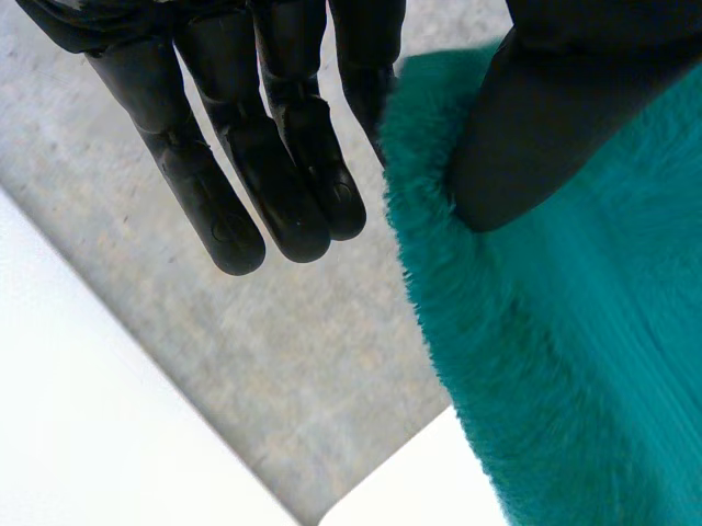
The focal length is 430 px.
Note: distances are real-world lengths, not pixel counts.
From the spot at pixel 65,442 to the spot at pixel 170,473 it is 14 centimeters.
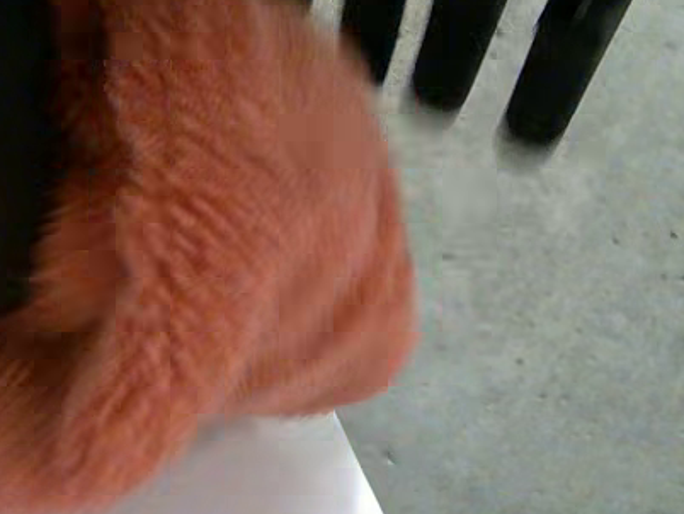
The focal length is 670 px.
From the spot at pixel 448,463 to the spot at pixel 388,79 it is 32 centimeters.
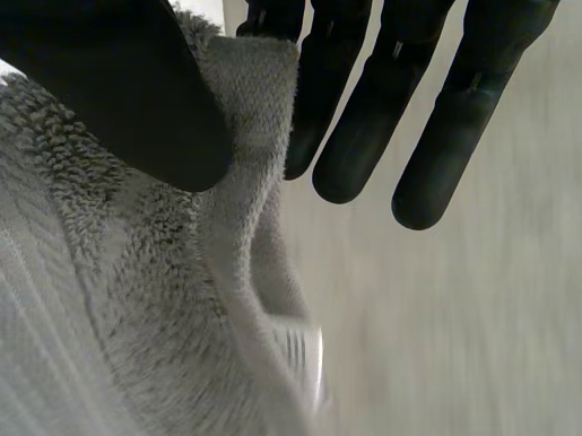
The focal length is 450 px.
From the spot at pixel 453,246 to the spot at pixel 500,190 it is 9 centimeters.
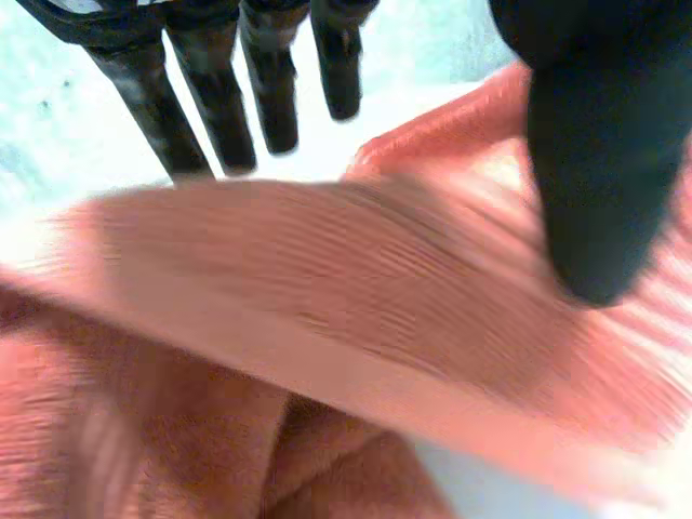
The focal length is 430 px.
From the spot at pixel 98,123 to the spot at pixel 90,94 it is 4 centimeters.
